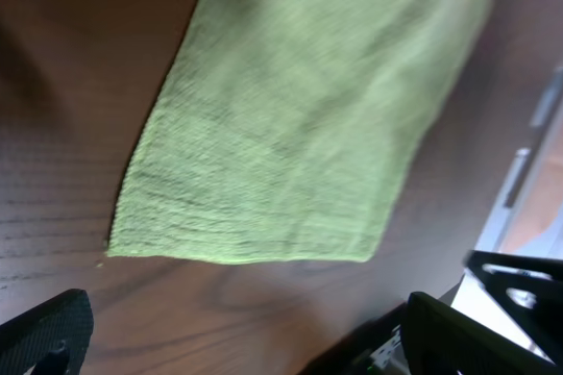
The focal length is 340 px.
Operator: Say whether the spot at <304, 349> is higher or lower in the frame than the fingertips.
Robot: In the frame, the spot at <304, 349> appears lower than the fingertips.
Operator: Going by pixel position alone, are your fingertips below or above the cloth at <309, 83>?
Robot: The fingertips appear below the cloth at <309, 83> in the image.
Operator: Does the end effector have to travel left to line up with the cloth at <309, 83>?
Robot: No.
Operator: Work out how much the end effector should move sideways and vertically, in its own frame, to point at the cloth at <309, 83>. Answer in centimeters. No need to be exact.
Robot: You'd move 4 cm to the right and 4 cm up.
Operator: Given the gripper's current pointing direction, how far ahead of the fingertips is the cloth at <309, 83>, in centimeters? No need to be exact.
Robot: Still 16 cm.
